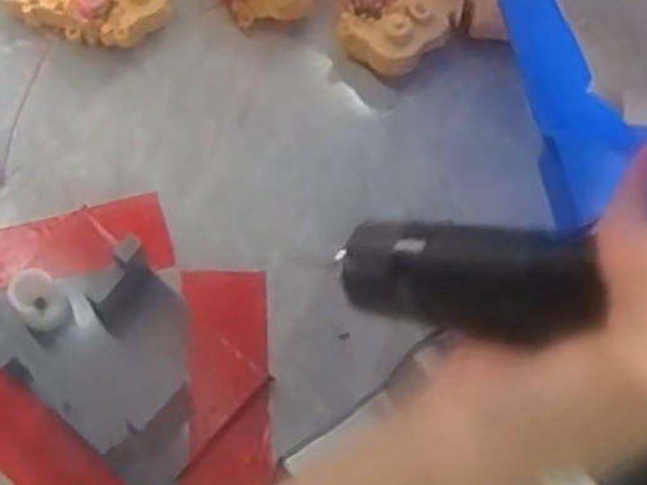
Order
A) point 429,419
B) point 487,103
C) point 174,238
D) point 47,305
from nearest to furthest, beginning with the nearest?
point 429,419 < point 47,305 < point 174,238 < point 487,103

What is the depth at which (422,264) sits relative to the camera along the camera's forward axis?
0.925 ft

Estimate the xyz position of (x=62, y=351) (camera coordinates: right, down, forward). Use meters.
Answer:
(-0.136, 0.057, 0.438)

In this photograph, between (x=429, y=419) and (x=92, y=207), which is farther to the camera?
(x=92, y=207)

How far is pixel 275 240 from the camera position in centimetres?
48.3

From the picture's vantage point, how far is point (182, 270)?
47.4cm

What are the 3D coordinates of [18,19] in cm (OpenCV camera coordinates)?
(-18.6, -13.6, 51.3)

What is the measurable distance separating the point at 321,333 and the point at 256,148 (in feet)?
0.384

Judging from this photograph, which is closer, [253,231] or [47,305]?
[47,305]

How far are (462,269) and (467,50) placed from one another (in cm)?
29.7

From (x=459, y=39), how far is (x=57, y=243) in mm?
273

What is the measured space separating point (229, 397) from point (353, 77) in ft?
0.690

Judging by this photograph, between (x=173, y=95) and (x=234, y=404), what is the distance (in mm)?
192

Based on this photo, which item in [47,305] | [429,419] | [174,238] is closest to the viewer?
[429,419]

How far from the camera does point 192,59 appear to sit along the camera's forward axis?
0.522 m

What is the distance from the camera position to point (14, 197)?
475 mm

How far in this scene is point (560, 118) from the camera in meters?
0.412

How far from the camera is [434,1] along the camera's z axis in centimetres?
52.3

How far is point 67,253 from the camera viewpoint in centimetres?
46.7

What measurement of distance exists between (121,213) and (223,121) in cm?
8.2

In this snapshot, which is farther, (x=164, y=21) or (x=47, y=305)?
(x=164, y=21)

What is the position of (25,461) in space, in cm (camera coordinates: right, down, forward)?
(-15.0, 11.1, 42.0)

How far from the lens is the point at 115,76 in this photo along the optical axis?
0.511 metres
